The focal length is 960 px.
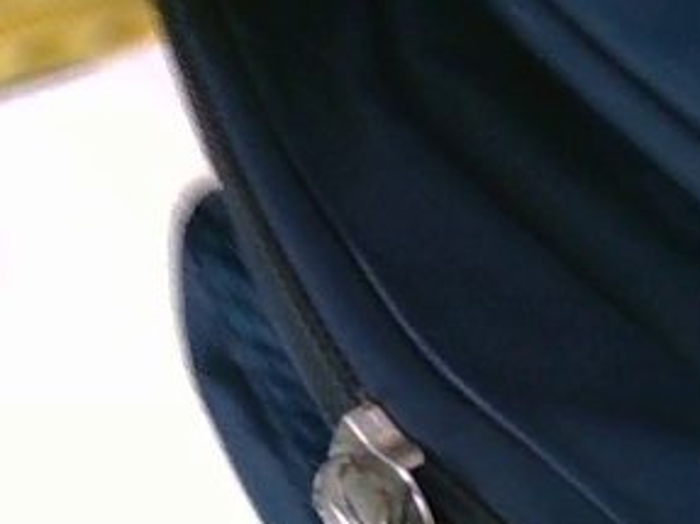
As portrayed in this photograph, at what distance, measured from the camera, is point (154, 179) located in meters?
0.211

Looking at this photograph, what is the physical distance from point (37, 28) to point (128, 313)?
112 millimetres

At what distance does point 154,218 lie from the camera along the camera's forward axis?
0.209 metres

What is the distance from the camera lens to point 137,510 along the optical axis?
0.644 ft

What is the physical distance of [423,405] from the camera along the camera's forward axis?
3.37 inches

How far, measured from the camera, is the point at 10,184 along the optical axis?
0.234 meters

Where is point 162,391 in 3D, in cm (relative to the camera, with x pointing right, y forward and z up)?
(-3.9, 19.9, -2.7)

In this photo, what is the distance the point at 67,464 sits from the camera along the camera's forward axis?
0.209m

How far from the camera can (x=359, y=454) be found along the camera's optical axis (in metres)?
0.082

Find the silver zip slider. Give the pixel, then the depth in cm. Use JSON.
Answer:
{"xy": [374, 495], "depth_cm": 7.9}

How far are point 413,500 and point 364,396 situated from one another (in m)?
0.013

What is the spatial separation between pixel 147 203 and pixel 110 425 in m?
0.048

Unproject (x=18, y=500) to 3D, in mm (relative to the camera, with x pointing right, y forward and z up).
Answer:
(-75, 213, -54)

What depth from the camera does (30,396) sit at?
218mm
